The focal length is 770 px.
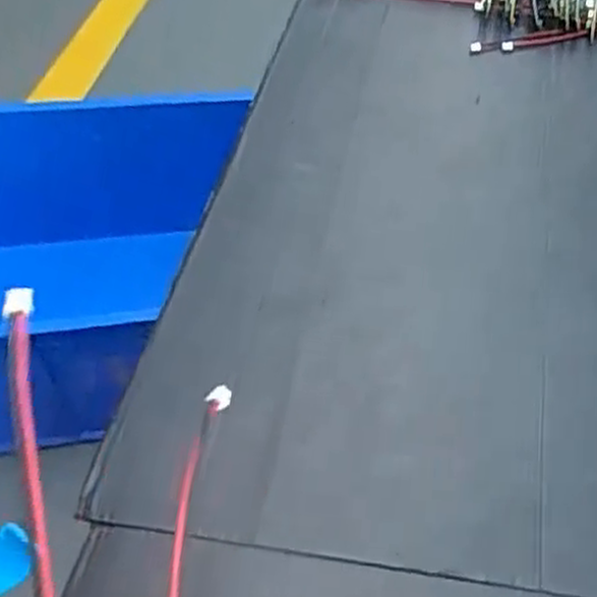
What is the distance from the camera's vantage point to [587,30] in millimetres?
549

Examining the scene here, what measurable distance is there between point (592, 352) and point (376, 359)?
117mm

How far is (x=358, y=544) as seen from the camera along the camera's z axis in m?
0.33

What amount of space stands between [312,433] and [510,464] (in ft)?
0.31

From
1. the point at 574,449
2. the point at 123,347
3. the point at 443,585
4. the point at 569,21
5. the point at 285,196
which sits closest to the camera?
the point at 443,585

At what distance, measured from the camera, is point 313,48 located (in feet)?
1.80

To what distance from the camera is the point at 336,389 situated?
375 mm

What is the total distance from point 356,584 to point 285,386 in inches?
3.72

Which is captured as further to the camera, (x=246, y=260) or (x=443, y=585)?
(x=246, y=260)

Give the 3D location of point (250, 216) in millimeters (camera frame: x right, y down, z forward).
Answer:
(-26, -48, 454)

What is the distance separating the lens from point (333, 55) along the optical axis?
54.7cm

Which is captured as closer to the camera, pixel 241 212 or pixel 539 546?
pixel 539 546

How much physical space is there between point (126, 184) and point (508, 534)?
107.3 centimetres

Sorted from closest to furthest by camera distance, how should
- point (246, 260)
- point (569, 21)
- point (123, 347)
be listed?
point (246, 260) → point (569, 21) → point (123, 347)

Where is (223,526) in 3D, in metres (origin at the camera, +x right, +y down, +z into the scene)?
(-0.029, 0.093, 0.336)

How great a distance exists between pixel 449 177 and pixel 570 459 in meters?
0.19

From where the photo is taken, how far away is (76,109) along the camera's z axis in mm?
1245

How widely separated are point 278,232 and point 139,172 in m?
0.88

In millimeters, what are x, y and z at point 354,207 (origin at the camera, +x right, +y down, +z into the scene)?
(34, -54, 454)

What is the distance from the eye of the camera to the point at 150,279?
1.35m

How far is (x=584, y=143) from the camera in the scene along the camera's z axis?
474 mm

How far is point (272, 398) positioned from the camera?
37.2cm

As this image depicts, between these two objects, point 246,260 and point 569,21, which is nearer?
point 246,260
